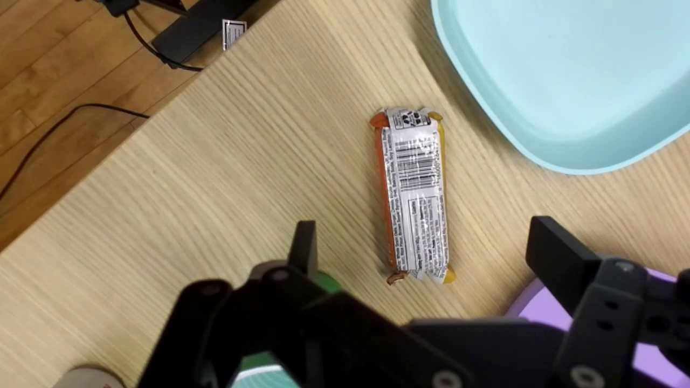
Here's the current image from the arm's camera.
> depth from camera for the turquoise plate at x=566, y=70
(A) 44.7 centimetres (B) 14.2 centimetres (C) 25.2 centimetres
C
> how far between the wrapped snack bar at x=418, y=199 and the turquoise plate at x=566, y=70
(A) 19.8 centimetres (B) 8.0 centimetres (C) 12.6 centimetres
C
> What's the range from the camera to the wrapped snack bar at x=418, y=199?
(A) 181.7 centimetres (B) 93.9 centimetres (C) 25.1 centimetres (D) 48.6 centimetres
C
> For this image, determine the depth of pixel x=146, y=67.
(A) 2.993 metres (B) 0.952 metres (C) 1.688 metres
B
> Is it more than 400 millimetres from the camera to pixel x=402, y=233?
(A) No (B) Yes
A
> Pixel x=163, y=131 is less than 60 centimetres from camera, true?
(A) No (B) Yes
B
